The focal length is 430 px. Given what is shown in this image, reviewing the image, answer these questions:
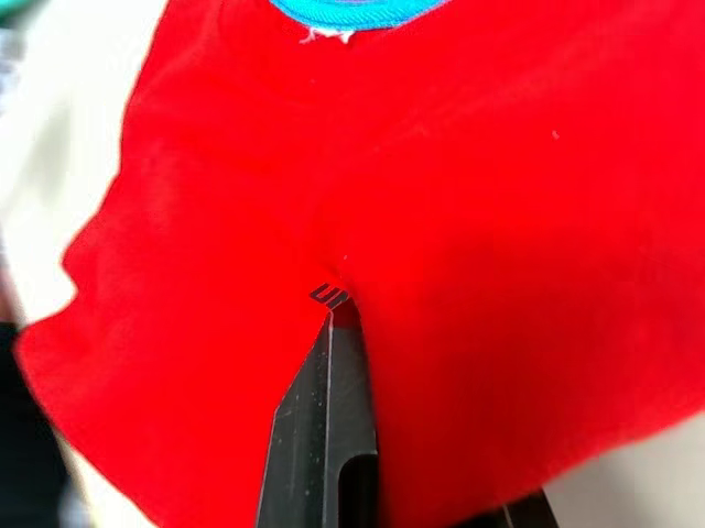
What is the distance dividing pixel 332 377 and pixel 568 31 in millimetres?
119

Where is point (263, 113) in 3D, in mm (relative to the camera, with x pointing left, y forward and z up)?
(33, 156, 54)

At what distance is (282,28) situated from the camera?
0.534ft

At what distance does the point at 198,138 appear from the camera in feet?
0.540

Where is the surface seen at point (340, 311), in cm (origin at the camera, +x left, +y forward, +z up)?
(0.2, 6.8, -0.8)

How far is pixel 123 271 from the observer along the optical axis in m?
0.157

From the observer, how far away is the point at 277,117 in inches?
6.01

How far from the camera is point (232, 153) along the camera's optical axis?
15.5cm

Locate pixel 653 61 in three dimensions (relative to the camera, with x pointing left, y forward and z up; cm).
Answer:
(-8.1, 11.5, 5.5)

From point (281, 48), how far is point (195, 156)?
0.170ft

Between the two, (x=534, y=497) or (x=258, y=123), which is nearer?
(x=534, y=497)

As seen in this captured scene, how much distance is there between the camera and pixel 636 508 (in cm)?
7.9

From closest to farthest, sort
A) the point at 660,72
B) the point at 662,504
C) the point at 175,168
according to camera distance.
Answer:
the point at 662,504
the point at 660,72
the point at 175,168

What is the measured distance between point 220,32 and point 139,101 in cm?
4.7

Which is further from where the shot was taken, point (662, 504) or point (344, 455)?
point (662, 504)

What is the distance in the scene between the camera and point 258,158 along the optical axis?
5.81 inches

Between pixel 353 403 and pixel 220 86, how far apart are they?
0.150 meters

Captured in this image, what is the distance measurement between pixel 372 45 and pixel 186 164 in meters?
0.080

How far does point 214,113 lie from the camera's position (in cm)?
16.6

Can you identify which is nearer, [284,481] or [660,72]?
[284,481]

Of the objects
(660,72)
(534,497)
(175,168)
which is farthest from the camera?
(175,168)

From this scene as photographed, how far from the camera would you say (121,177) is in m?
0.184

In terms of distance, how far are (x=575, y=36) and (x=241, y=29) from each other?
0.409 feet
